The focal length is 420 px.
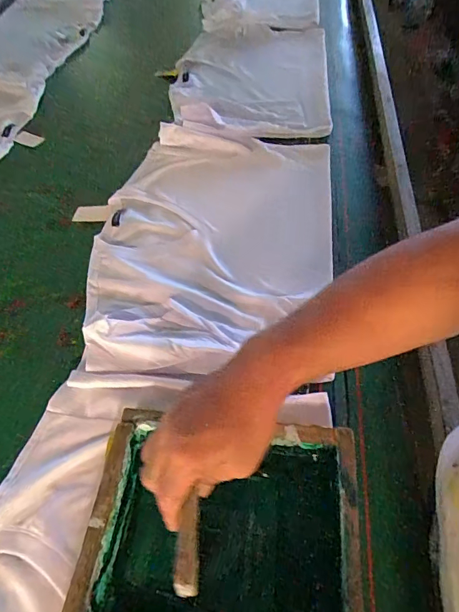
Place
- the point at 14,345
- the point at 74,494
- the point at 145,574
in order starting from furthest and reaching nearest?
1. the point at 14,345
2. the point at 74,494
3. the point at 145,574

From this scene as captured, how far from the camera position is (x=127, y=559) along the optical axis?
423mm

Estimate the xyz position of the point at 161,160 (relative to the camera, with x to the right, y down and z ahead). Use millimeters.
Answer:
(-135, -289, 824)

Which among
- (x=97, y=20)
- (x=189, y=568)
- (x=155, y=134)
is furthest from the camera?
(x=97, y=20)

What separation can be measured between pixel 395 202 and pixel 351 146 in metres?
0.156

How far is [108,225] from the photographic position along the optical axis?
720 millimetres

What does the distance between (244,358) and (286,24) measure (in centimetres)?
113.7

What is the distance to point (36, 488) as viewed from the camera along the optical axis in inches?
18.56

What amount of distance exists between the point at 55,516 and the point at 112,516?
0.079 metres

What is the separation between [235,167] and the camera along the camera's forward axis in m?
0.803

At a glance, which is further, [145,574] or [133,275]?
[133,275]

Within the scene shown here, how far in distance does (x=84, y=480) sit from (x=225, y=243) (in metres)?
0.410

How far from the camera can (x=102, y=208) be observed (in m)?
0.757

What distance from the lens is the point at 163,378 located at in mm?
533

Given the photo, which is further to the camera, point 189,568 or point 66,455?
point 66,455

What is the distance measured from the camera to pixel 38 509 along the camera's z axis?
459 millimetres

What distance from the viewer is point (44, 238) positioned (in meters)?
0.721

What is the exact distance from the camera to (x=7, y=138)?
91.1 centimetres

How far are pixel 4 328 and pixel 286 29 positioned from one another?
1.059 metres

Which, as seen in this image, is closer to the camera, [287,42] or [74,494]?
[74,494]

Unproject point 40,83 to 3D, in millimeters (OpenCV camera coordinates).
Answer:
(-476, -560, 1046)

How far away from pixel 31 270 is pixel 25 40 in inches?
35.49

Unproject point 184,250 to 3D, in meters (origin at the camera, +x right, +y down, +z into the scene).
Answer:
(-0.074, -0.092, 0.686)
